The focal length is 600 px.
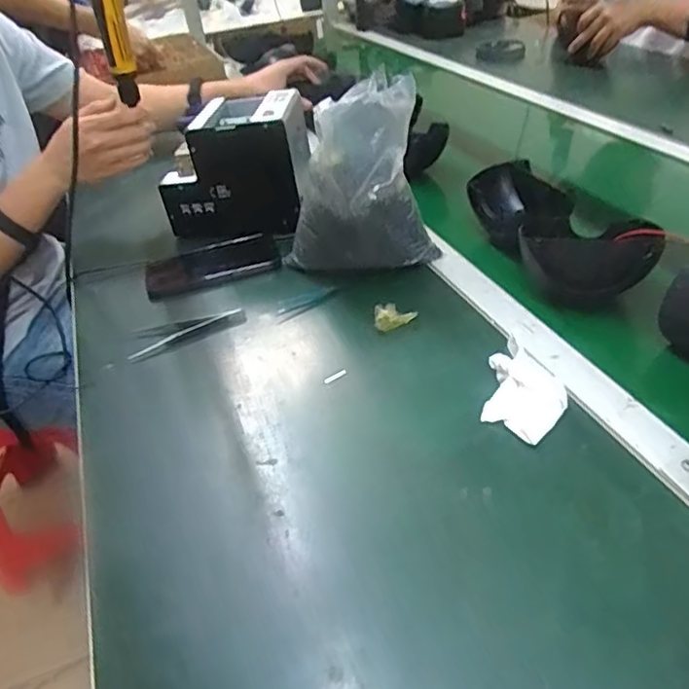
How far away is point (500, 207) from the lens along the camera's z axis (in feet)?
2.202

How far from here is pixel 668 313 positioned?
20.81 inches

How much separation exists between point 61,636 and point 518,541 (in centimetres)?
105.5

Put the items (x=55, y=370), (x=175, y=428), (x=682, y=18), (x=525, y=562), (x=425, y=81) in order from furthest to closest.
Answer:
(x=425, y=81) > (x=682, y=18) > (x=55, y=370) > (x=175, y=428) > (x=525, y=562)

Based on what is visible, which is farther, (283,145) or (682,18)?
(682,18)

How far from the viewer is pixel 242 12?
6.624 ft

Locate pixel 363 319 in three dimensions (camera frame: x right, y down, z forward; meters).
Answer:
(0.019, -0.025, 0.611)

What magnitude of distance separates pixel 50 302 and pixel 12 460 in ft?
2.003

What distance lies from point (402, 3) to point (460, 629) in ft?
5.387

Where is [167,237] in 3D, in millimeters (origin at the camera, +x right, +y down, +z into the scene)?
(-236, -143, 809)

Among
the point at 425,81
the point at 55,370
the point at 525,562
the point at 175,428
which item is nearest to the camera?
the point at 525,562

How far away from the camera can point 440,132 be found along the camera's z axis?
893 mm

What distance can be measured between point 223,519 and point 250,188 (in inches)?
18.12

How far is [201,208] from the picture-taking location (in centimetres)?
78.2

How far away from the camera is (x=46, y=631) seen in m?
1.143

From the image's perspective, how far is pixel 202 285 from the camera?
70.2 centimetres

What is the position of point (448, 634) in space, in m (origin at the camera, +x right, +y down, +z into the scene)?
(0.062, 0.174, 0.362)

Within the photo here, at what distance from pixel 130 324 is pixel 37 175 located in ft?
0.954

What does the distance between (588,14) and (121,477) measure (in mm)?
1271

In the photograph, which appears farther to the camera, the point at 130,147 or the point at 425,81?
the point at 425,81

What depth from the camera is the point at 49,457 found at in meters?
1.443

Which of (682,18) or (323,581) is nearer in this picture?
(323,581)

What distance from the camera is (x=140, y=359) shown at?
0.609 metres
